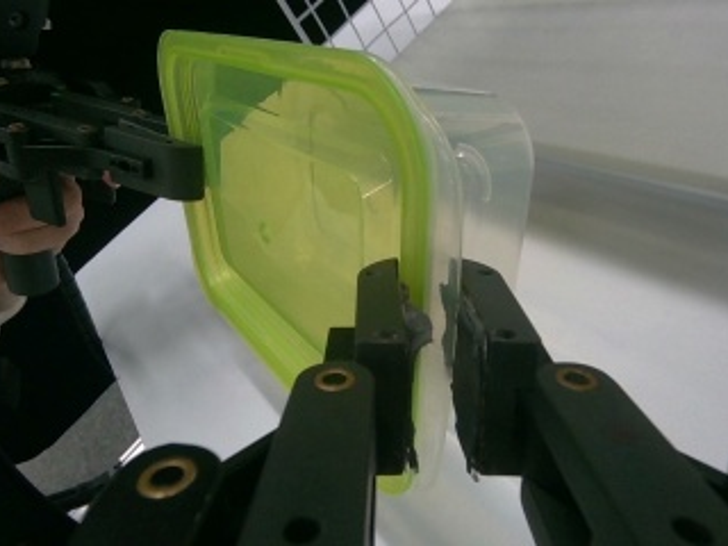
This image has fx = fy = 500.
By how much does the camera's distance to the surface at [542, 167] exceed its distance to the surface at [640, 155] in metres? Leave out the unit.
0.046

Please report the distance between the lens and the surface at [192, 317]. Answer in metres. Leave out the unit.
0.355

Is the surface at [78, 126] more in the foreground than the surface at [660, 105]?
yes

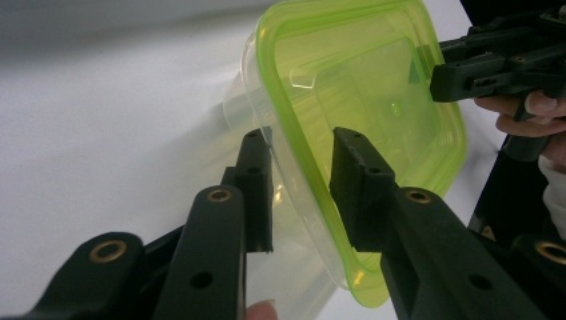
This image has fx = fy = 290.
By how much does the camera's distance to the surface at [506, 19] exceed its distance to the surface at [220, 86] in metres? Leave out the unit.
0.074

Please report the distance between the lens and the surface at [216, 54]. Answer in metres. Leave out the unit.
0.150

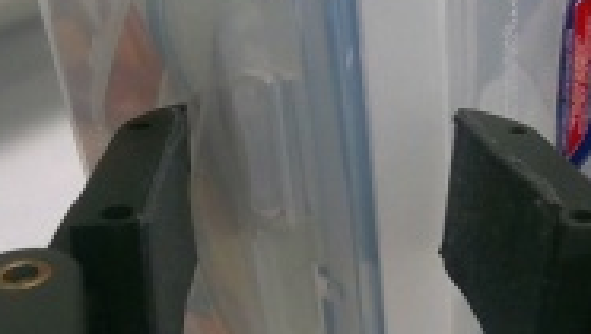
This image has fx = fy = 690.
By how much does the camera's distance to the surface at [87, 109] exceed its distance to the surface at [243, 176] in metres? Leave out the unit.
0.039

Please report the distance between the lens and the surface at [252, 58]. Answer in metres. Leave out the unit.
0.103

